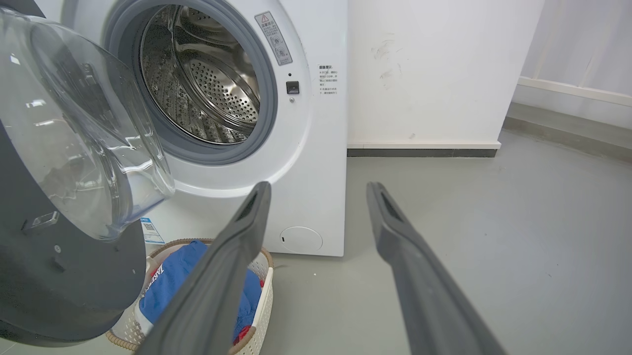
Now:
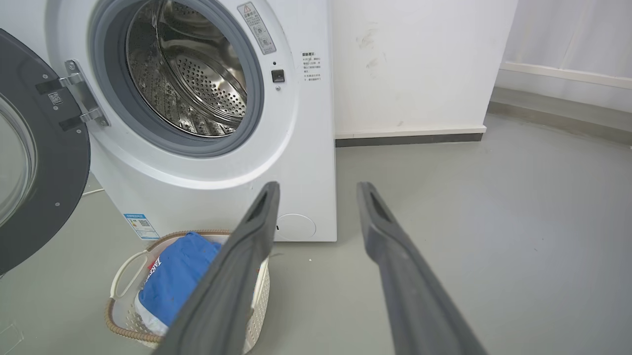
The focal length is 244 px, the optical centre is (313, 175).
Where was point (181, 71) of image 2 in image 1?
[194, 75]
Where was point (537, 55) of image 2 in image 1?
[555, 71]
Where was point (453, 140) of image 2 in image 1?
[465, 155]
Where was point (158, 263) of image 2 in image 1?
[160, 271]
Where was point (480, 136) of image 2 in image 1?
[494, 152]
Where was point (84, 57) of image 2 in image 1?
[97, 59]
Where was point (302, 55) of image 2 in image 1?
[319, 68]
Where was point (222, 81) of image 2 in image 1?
[234, 86]
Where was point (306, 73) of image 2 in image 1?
[322, 86]
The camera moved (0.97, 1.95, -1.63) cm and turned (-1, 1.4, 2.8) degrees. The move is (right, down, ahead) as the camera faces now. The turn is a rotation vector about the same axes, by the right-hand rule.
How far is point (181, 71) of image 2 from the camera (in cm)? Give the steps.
In image 1: (194, 75)
Lens distortion: small
Corrected for the turn = (194, 75) rotated by (1, -1.4, -2.8) degrees = (181, 75)
Disparity in y = 75 - 71 = 4 px, too small to triangulate
Depth by eye ≈ 82.4 cm
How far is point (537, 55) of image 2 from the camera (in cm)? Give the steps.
In image 1: (555, 71)
Lens distortion: too large to triangulate
Depth by eye ≈ 130.6 cm
